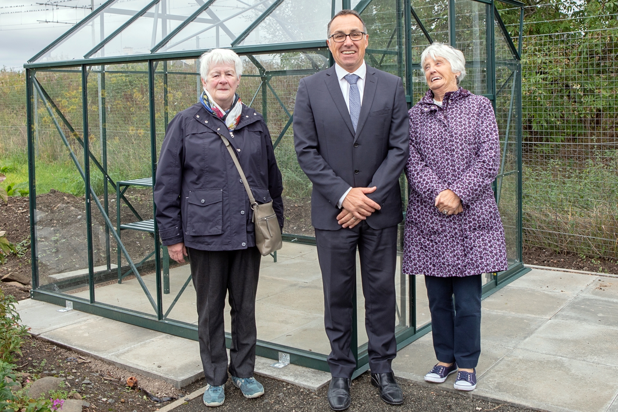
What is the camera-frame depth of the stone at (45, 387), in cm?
309.0
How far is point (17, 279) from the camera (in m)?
5.484
